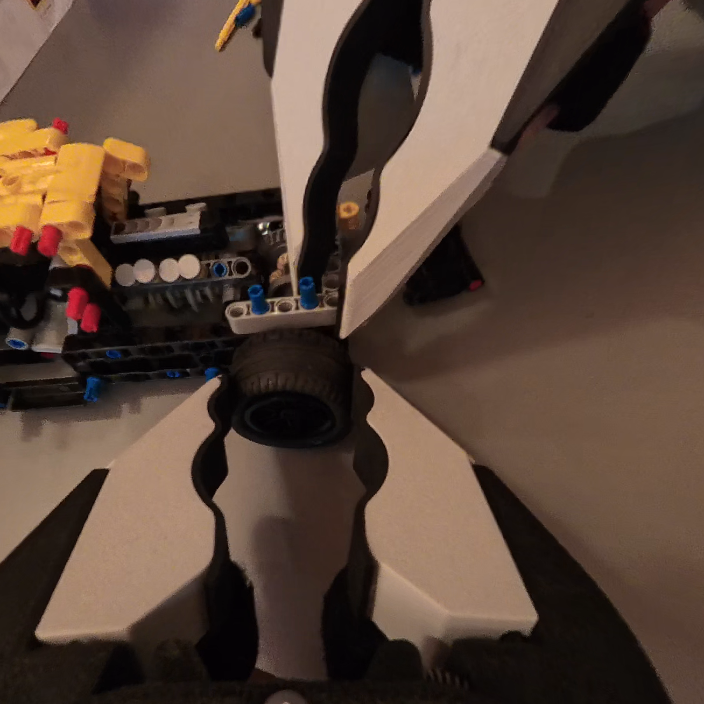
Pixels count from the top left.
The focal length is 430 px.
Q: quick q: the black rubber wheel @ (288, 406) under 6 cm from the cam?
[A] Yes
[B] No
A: [B]
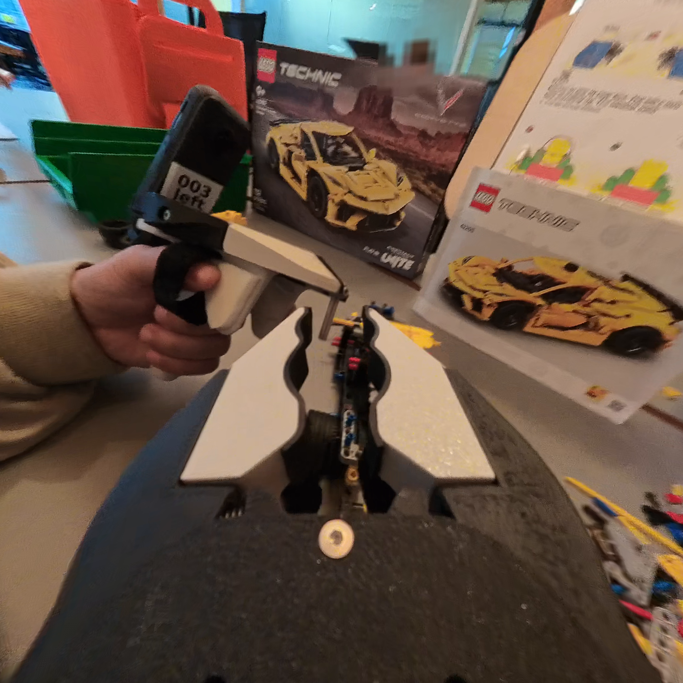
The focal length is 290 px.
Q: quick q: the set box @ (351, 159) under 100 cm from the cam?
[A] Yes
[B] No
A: [A]
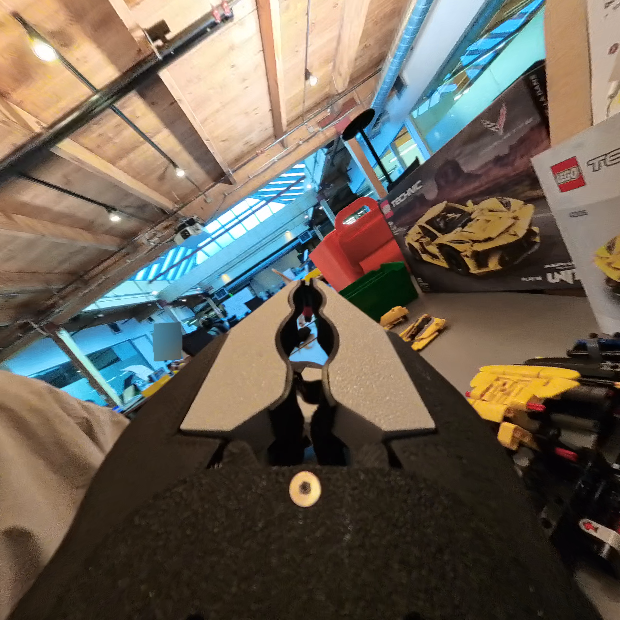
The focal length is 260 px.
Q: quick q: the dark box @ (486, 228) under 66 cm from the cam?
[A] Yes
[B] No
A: [A]
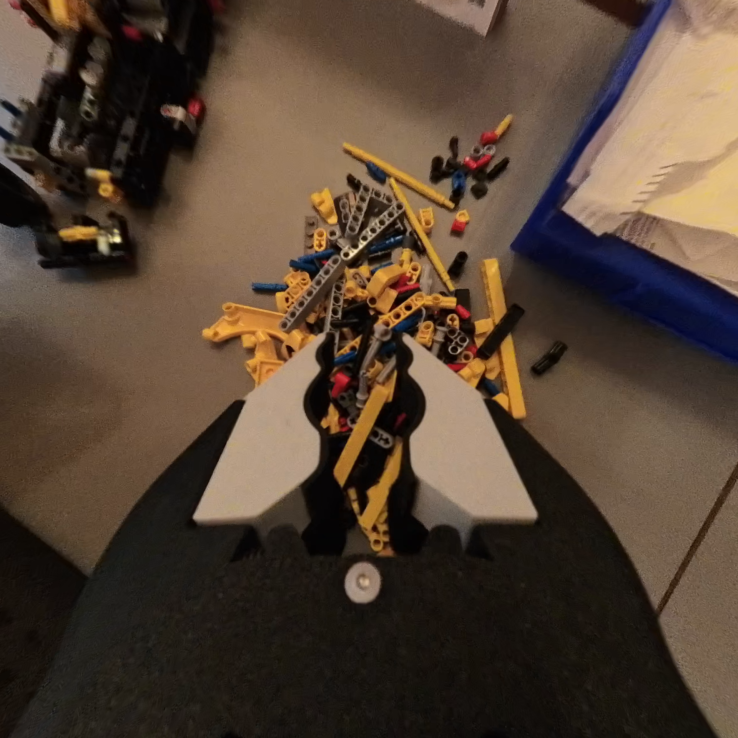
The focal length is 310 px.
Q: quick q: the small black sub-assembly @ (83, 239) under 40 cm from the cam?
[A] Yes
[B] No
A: [A]
